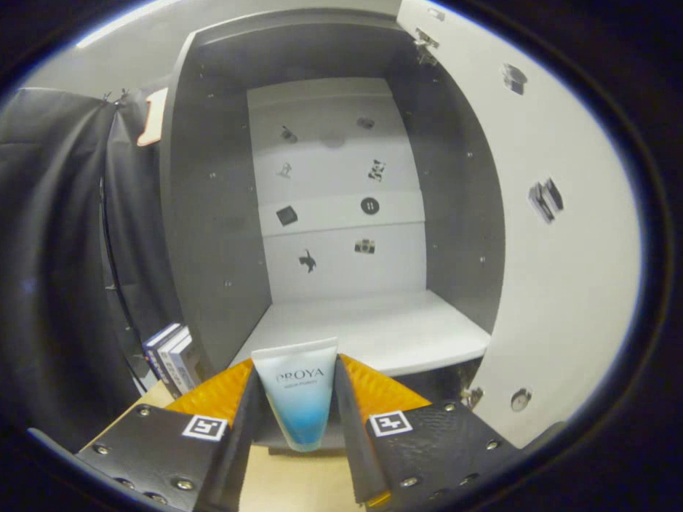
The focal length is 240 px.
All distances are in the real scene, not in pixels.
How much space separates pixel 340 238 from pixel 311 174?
168 mm

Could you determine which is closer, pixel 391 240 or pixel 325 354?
pixel 325 354

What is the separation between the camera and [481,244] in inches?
11.75

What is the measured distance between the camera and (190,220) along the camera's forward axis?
215mm

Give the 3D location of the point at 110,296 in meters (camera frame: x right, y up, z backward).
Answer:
(-0.829, -0.162, -0.549)

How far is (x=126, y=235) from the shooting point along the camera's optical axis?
0.565m

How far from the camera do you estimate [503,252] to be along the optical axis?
0.812 ft

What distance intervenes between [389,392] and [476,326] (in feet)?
0.929

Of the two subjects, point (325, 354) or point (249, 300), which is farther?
point (249, 300)

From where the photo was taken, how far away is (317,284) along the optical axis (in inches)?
19.79

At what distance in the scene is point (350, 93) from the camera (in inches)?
17.58

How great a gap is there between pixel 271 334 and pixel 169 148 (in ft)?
1.061

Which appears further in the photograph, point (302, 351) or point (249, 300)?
point (249, 300)

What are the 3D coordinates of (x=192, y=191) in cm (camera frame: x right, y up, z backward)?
(-16.2, 8.6, -22.0)

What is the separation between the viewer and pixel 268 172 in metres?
0.461

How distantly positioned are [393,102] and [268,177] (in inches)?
14.95

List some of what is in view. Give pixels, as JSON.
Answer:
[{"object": "pale wooden tabletop", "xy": [286, 482]}, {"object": "door", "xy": [548, 242]}, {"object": "black cloth", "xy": [38, 249]}]

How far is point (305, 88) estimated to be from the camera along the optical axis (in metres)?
0.435
